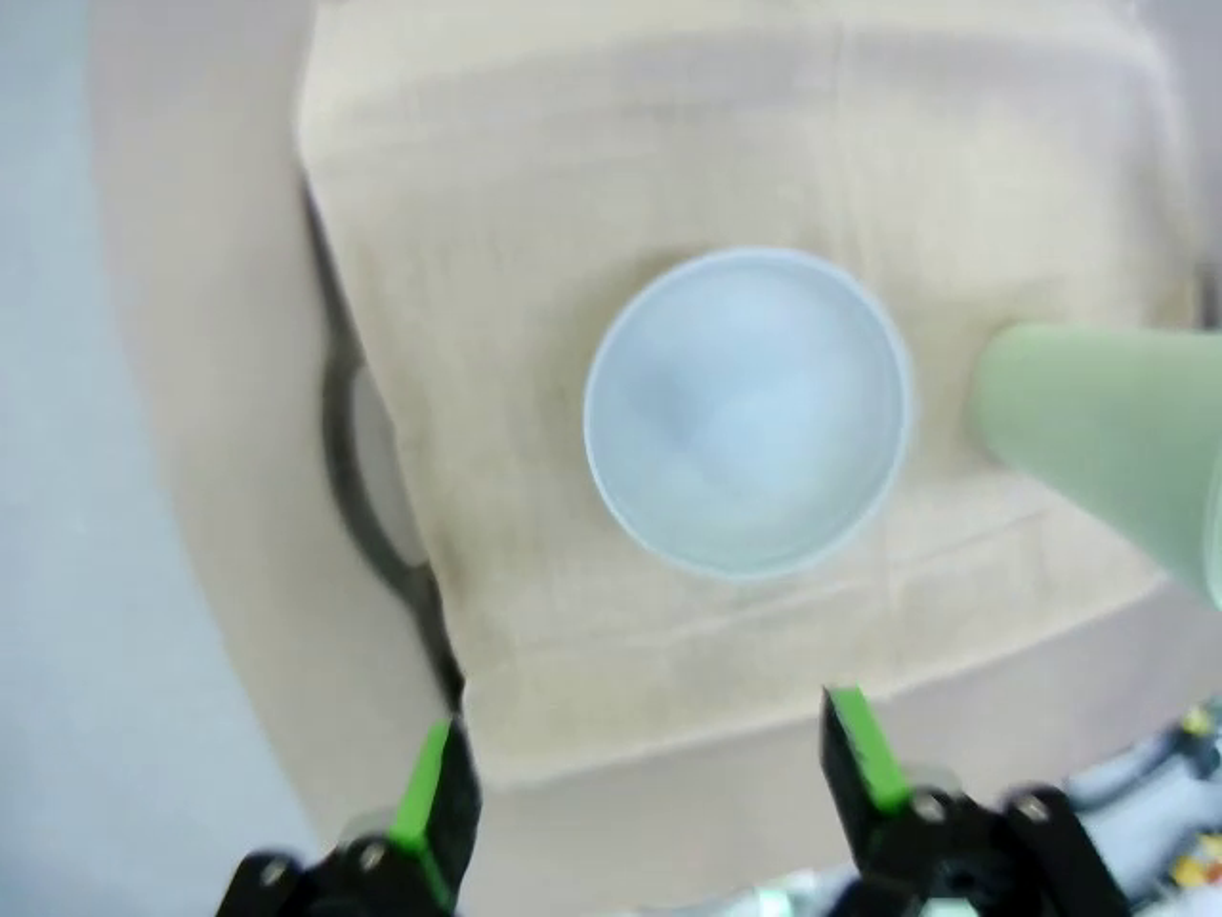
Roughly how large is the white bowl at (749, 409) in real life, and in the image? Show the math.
Real size ≈ 13.1 cm
Edge pixels: (746, 249), (746, 577)
Size in pixels = 577 − 249 = 328 px
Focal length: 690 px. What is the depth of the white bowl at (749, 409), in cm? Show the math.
Depth = focal length × real size / size in pixels = 690 × 13.1 / 328 = 27.6 cm
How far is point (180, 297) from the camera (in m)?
0.243
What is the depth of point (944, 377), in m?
0.302
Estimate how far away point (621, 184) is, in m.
0.258
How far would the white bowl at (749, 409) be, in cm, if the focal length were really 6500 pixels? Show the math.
Depth = focal length × real size / size in pixels = 6500 × 13.1 / 328 = 259.6 cm
